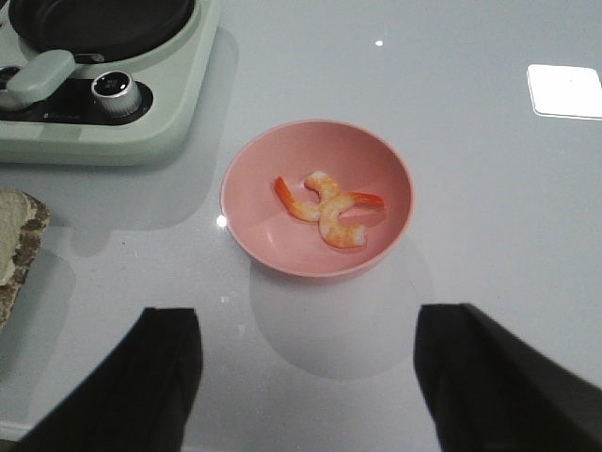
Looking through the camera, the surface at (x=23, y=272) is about 311 millimetres away.
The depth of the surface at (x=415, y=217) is 377 millimetres.
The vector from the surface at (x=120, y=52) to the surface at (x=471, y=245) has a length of 329 millimetres.
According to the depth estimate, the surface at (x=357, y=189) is 368 millimetres from the camera.
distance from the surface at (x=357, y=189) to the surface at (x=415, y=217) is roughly 54 millimetres
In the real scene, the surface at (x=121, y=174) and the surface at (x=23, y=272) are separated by 128 millimetres, point to point.
